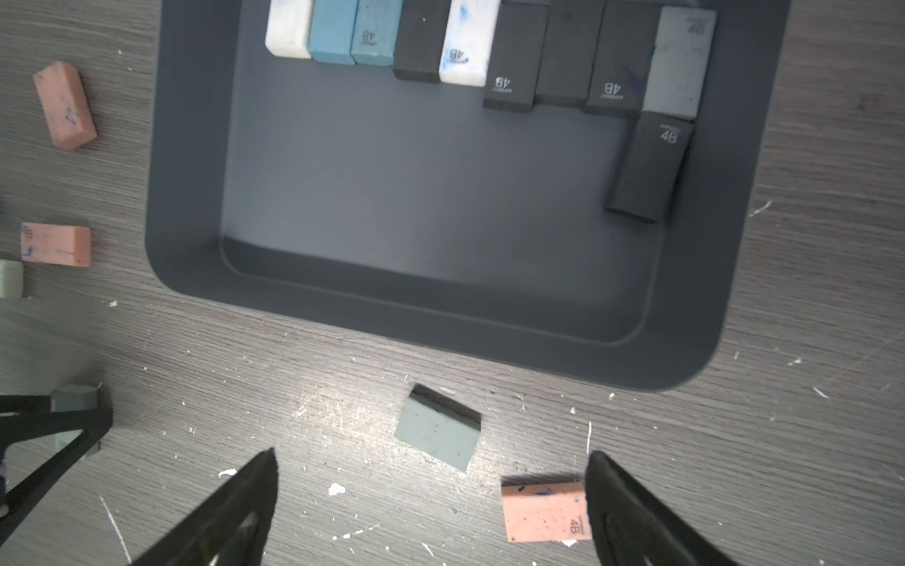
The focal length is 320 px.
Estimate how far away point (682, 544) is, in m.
0.060
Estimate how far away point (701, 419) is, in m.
0.163
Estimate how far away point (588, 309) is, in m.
0.167
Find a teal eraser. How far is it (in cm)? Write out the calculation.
Position in the image: (436, 434)
Endpoints: (402, 408), (476, 445)
Size in the image = √((476 - 402)² + (445 - 408)²) = 83 px
Actual size ≈ 4.5 cm
Depth = focal length × actual size / size in the image = 320 × 4.5 / 83 = 17.3 cm
